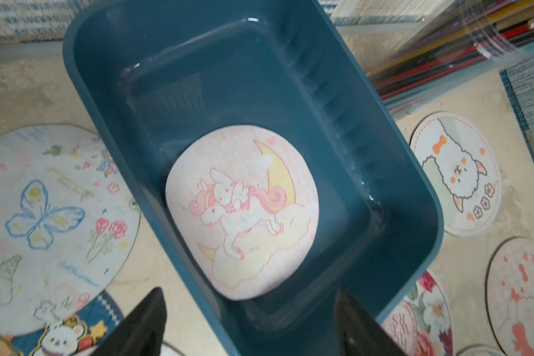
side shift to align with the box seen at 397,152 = 0.148 m right.
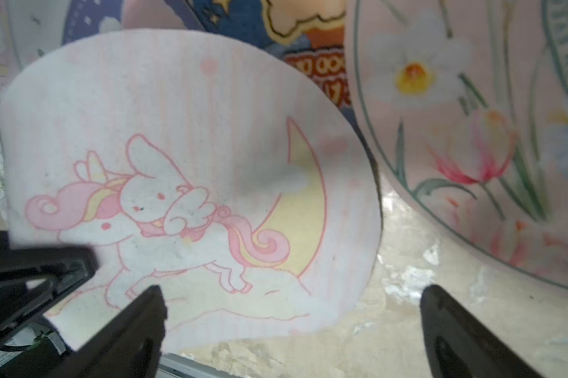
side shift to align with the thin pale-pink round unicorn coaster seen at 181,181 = 0.053 m left.
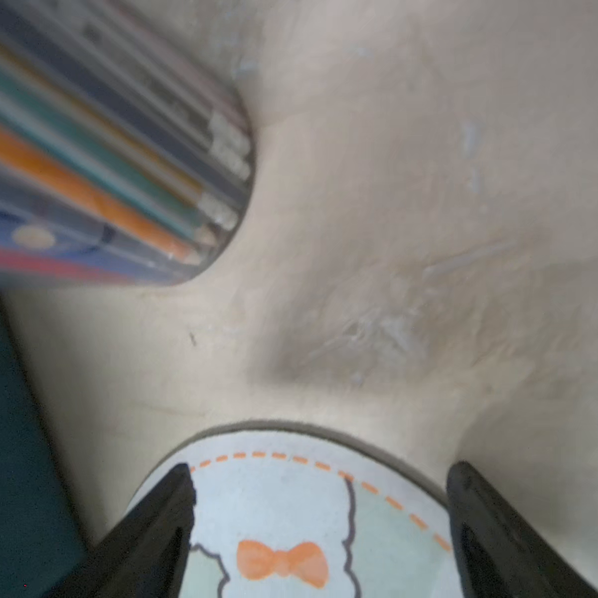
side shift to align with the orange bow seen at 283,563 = 0.013 m left.
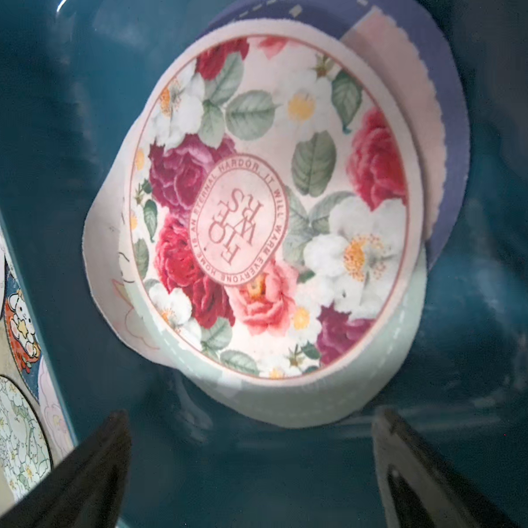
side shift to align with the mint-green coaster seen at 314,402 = 0.035 m right.
